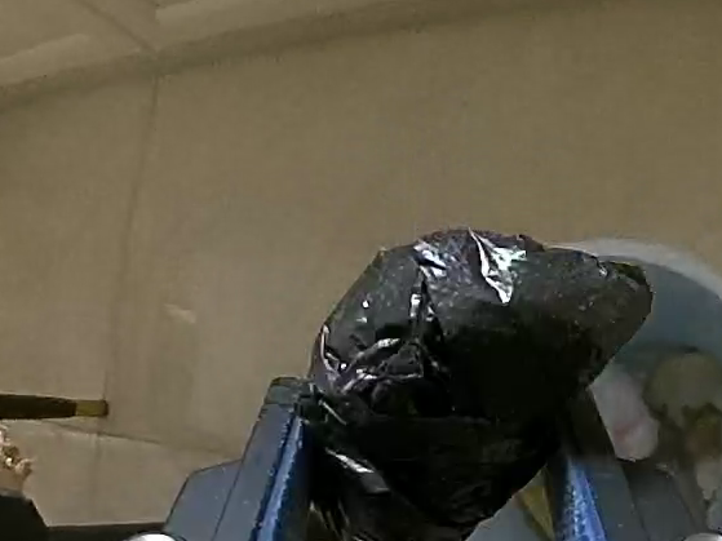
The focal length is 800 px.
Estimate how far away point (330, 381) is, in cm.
10.3
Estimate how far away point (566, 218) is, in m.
0.741
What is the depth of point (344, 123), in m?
0.871
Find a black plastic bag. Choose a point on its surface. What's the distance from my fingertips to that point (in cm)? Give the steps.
Where the fingertips would meet: pixel (424, 426), depth ~ 12.9 cm
Black plastic bag: pixel (453, 354), depth ~ 9.7 cm
Forward = object depth - fingertip depth = 9.7 - 12.9 = -3.2 cm
Right of the fingertips ~ 0.3 cm
Down from the fingertips ~ -1.8 cm
Straight-line distance = sqrt(forward**2 + right**2 + down**2) = sqrt((-3.2)**2 + 0.3**2 + (-1.8)**2) = 3.7 cm
